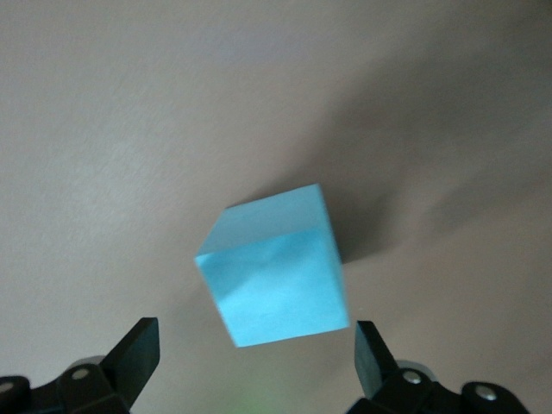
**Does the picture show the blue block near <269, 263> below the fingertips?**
No.

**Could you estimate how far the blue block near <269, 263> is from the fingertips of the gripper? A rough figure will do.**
The fingertips are 4 centimeters from the blue block near <269, 263>.

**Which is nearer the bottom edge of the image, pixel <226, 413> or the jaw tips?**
Pixel <226, 413> is nearer the bottom of the image than the jaw tips.

